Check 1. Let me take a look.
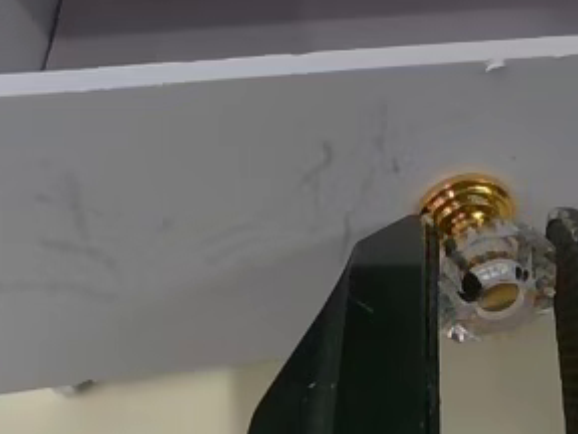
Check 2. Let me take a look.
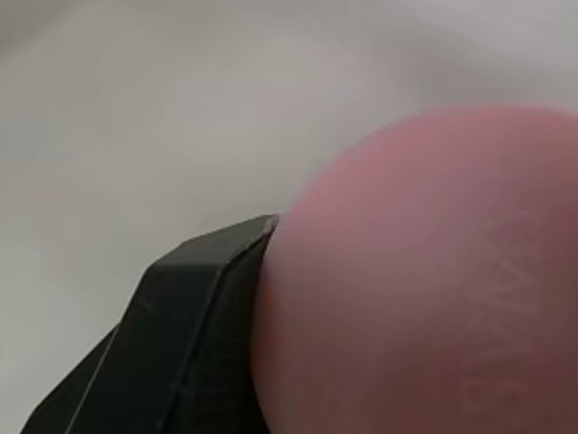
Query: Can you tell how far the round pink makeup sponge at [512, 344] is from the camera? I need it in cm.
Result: Around 7.3 centimeters.
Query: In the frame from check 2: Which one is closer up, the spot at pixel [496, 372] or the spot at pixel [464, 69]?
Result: The spot at pixel [496, 372].
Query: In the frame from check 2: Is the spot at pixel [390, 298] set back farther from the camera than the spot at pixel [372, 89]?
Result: No.
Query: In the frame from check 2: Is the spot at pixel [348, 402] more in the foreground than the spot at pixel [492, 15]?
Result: Yes.
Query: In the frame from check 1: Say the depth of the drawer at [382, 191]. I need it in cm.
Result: Around 9.5 centimeters.
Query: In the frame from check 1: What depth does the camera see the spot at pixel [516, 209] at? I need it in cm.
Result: Around 9.8 centimeters.
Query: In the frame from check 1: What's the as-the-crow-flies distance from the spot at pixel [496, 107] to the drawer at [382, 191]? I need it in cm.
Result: Around 1.7 centimeters.
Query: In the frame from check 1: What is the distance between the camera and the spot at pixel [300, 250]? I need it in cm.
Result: Around 9.9 centimeters.
